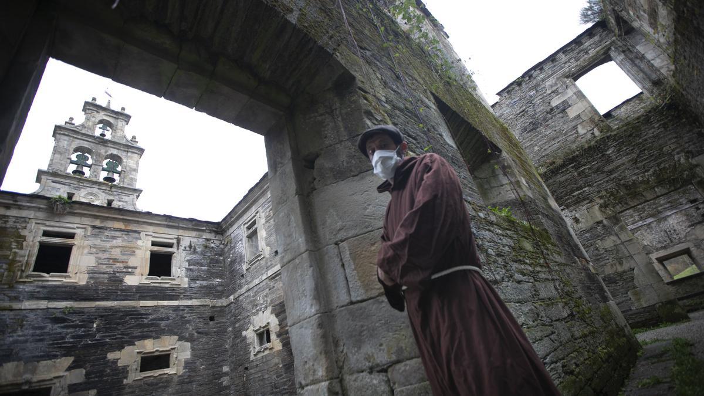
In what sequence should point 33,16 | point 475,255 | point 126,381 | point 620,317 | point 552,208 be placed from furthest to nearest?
point 126,381 → point 552,208 → point 620,317 → point 33,16 → point 475,255

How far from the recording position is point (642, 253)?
7.63 metres

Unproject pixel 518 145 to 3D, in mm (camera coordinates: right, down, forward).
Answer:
(3894, -1218, 7633)

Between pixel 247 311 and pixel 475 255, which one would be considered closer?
pixel 475 255

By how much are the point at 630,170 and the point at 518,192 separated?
599 centimetres

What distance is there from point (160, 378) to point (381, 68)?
12.2 meters

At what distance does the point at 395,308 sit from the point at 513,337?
28.4 inches

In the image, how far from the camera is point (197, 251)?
45.5 ft

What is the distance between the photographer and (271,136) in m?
3.20

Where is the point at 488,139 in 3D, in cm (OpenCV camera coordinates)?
(230, -99, 550)

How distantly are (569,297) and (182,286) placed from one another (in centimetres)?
1301

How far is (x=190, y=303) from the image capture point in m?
12.6

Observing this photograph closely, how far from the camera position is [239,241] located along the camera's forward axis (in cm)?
1372

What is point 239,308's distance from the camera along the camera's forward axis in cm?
1266

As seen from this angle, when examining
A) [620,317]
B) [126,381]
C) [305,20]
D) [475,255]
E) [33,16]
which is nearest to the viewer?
[475,255]

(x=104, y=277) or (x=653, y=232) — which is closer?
(x=653, y=232)

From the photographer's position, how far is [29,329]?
9.55 meters

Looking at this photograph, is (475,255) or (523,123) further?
(523,123)

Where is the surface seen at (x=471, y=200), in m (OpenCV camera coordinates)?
(1.22, 0.02, 3.33)

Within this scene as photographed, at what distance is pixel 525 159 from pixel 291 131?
6.03 m

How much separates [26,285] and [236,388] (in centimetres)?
735

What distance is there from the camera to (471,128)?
534 centimetres

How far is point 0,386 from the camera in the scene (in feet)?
27.9
